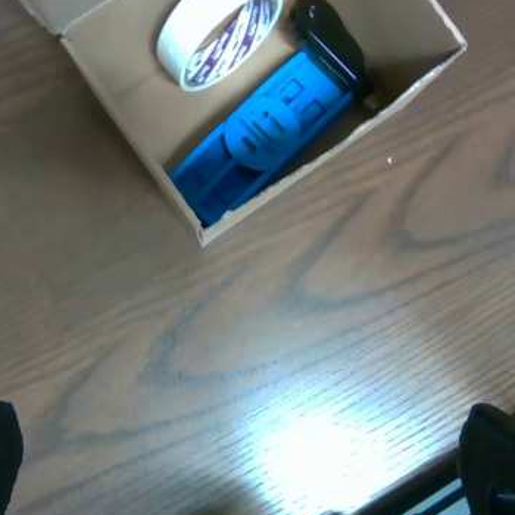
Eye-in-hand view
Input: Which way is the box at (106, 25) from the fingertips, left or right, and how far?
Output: left 0.076 metres
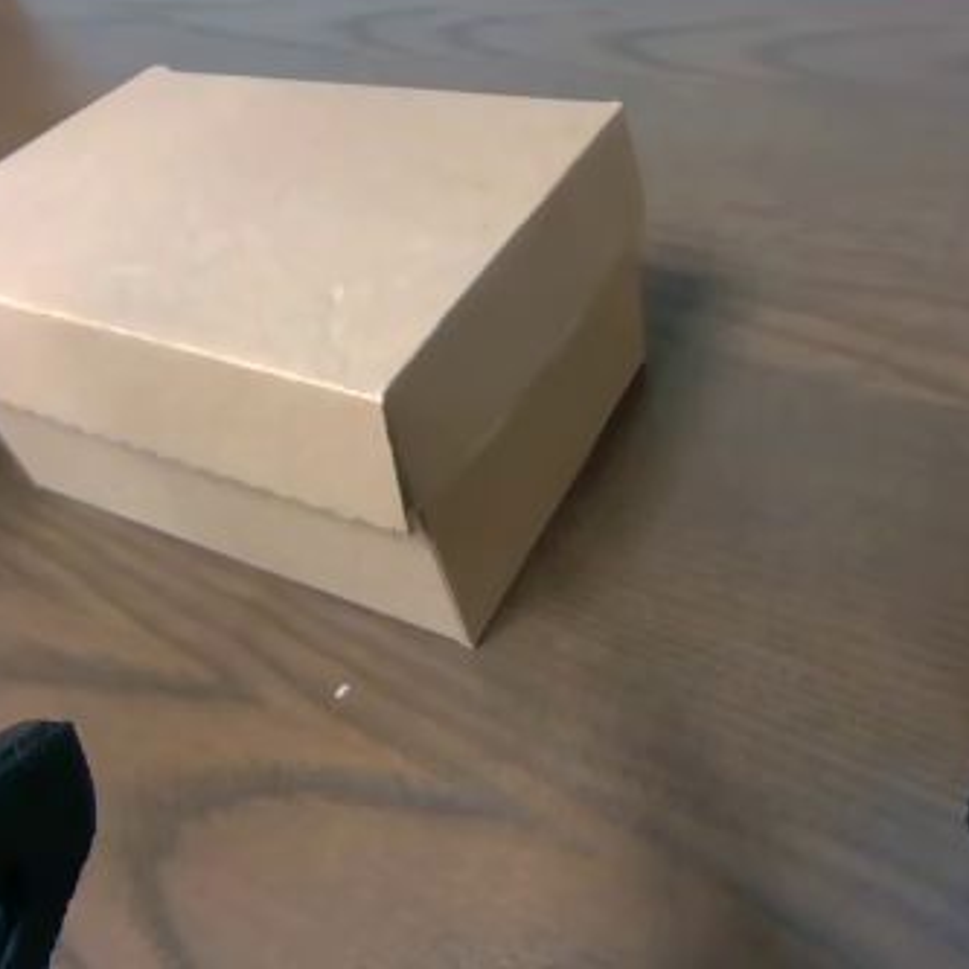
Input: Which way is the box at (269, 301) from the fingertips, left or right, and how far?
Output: left 0.062 metres
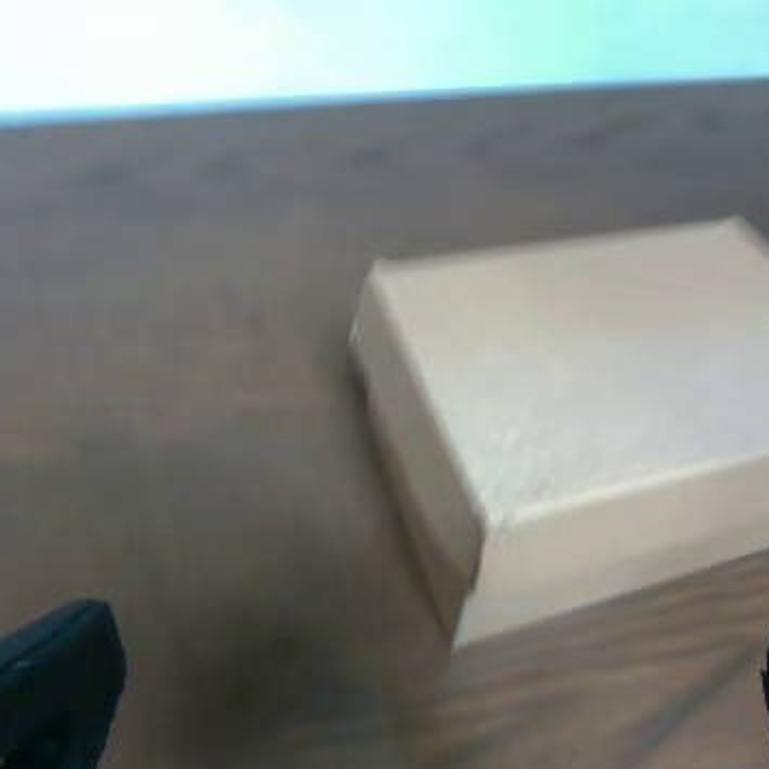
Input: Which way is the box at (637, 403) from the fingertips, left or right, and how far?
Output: right 0.074 metres
